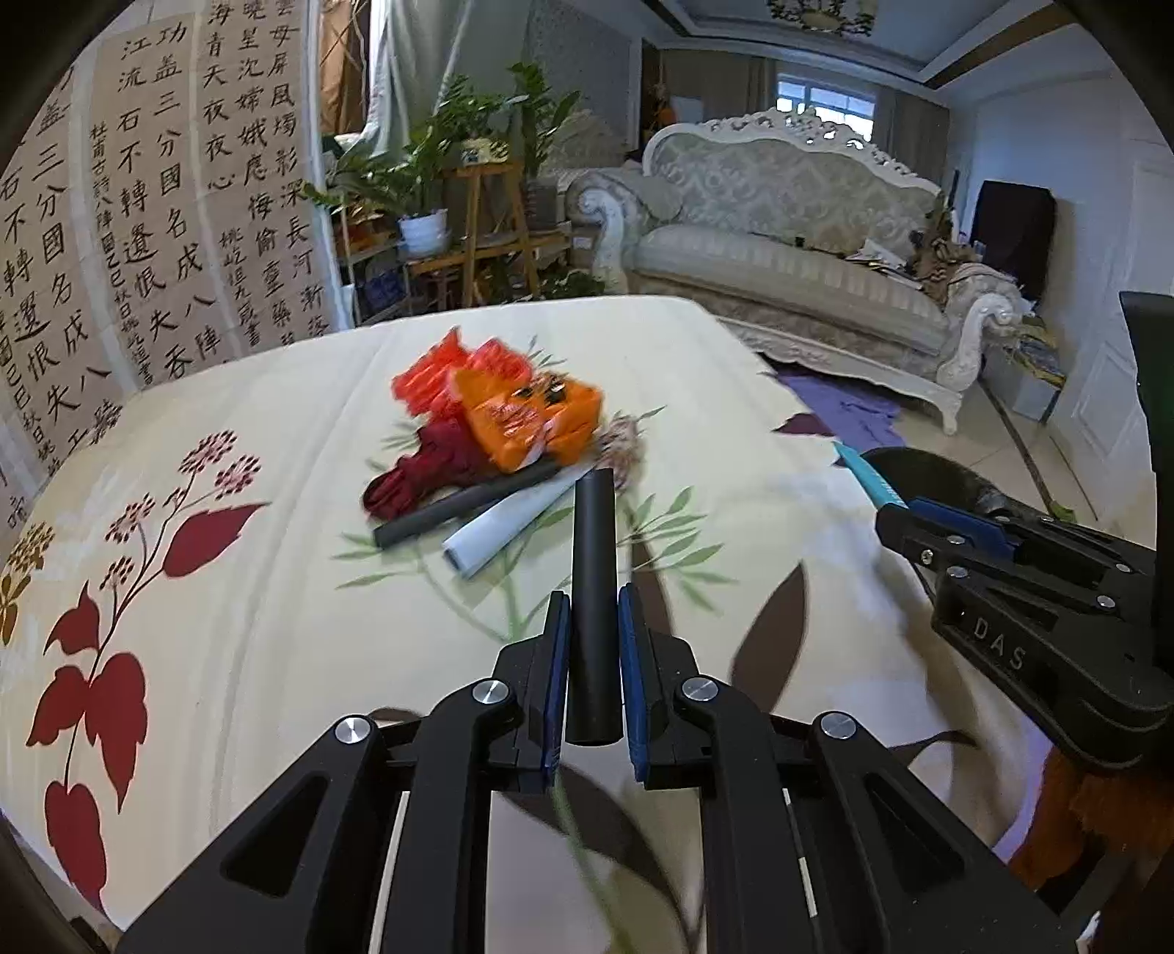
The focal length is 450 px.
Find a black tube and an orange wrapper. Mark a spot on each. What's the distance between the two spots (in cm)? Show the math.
Black tube: pixel (593, 588), depth ≈ 11.7 cm
Orange wrapper: pixel (529, 423), depth ≈ 20.5 cm
Offset in the image plane ≈ 6.5 cm
Depth offset = 20.5 - 11.7 = 8.8 cm
Distance = √(offset in the image plane² + depth offset²) = √(6.5² + 8.8²) = 10.9 cm
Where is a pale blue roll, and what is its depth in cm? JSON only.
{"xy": [507, 533], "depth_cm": 19.3}
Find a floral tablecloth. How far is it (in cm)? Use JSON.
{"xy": [221, 602], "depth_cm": 16.3}
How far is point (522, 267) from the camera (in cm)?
143.2
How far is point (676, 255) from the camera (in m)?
1.502
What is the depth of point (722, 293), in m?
1.543
